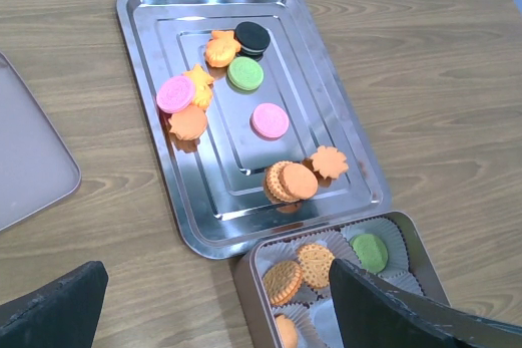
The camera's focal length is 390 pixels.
When the orange flower cookie near <222, 49> is pulled away from the round orange cookie near <316, 258>, which side of the orange flower cookie near <222, 49> goes first, right or left?
[A] left
[B] right
A
Which way does the round orange cookie near <316, 258> slide in the picture if it's pulled away from the orange flower cookie near <222, 49>, right or left?
[A] left
[B] right
B
